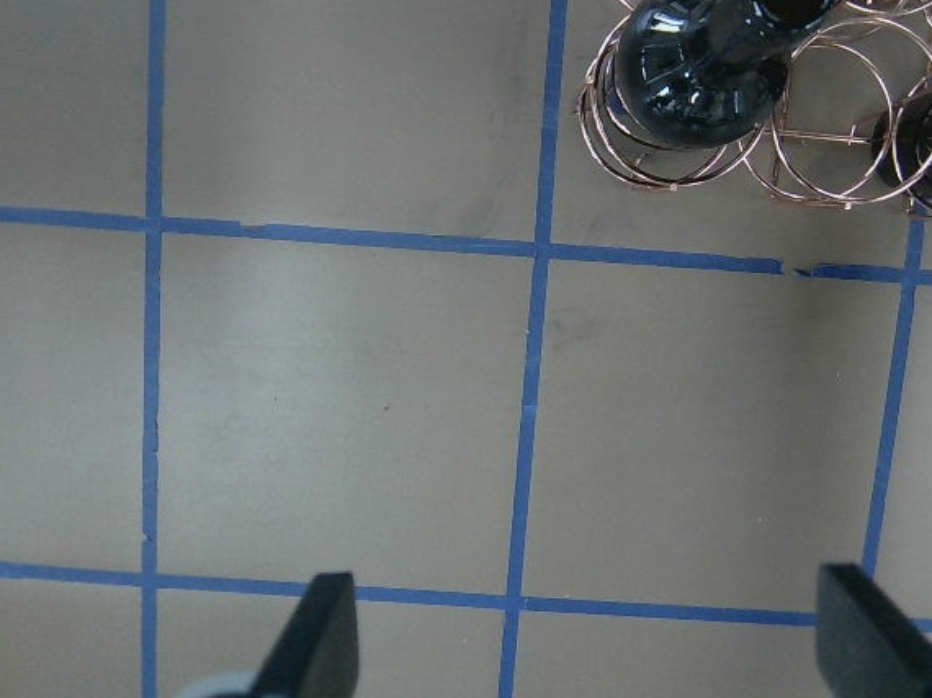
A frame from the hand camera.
<question>What left-right and up-down translation of the end effector aligns it with the bottle at <705, 48>, leaving depth alone?
A. 5 centimetres left, 14 centimetres up
B. 5 centimetres right, 14 centimetres up
C. 5 centimetres right, 14 centimetres down
D. 5 centimetres left, 14 centimetres down</question>
<answer>B.</answer>
<question>How much does the wrist need to advance for the fingertips to be even with the bottle at <705, 48>?
A. 12 centimetres
B. 7 centimetres
C. 3 centimetres
D. 4 centimetres</question>
<answer>A.</answer>
